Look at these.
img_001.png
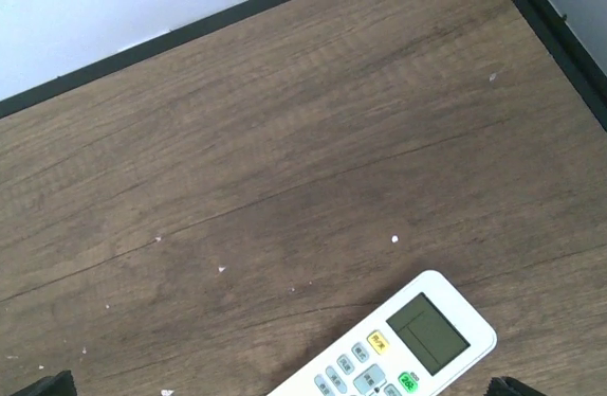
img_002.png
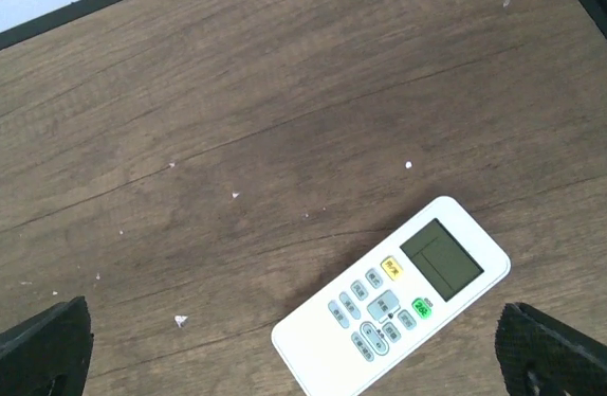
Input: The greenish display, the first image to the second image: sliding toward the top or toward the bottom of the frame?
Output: Toward the top.
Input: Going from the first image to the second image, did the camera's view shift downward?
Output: Yes.
